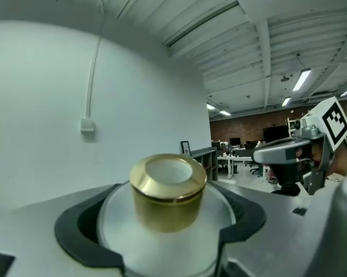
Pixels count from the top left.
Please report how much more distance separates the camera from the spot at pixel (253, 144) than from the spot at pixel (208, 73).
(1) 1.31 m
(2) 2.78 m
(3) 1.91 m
3
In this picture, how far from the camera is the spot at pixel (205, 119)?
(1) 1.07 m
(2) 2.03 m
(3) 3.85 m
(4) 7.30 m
2
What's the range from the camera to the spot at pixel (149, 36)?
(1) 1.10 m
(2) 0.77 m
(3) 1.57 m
1
